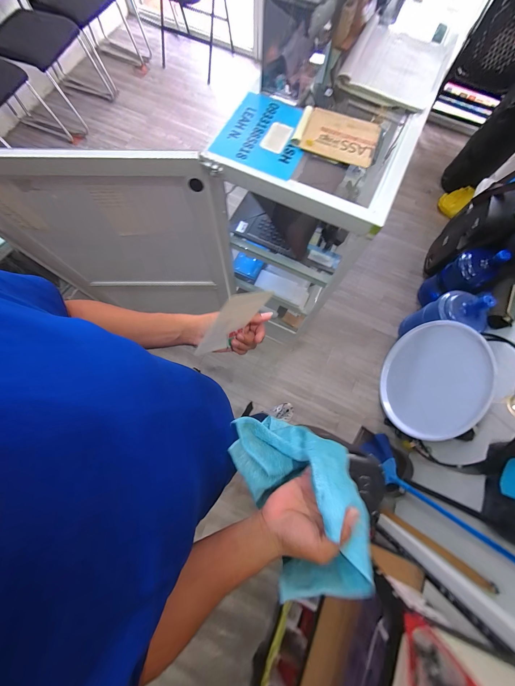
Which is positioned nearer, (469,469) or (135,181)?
(135,181)

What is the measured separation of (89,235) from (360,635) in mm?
1509

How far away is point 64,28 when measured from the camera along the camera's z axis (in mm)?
1274

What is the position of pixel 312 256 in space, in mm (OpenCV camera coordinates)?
(174, -272, 727)

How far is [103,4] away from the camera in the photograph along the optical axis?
4.657 feet

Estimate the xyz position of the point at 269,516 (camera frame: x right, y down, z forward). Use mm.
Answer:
(17, 247, 328)

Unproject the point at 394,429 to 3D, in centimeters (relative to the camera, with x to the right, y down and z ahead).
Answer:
(77.2, 49.0, 130.5)

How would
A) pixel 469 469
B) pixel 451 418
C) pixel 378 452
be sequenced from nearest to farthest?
1. pixel 469 469
2. pixel 451 418
3. pixel 378 452

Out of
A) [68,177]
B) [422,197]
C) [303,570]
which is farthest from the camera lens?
[422,197]

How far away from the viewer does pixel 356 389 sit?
139.3 centimetres

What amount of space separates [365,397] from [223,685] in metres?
1.477

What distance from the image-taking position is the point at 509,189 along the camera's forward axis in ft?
3.543

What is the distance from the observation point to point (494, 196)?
1117 mm

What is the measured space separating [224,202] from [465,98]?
241.8 centimetres

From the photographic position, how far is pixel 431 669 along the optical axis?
38.0 cm

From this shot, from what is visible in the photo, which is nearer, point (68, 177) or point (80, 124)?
point (68, 177)

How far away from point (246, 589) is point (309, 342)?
1.367 meters

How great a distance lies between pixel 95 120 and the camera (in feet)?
5.736

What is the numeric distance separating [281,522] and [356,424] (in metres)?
1.206

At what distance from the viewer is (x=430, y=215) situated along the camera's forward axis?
1.695 m

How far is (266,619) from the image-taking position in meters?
1.108

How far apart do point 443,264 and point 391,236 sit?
1.374ft

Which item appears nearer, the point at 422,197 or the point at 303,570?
the point at 303,570
